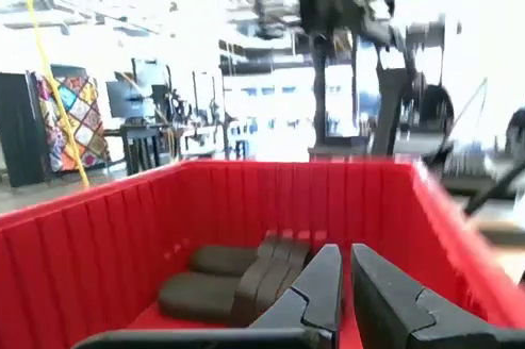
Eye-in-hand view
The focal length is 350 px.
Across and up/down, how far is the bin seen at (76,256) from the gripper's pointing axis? left by 289 millimetres; down by 150 millimetres
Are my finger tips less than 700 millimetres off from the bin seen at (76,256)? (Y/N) Y
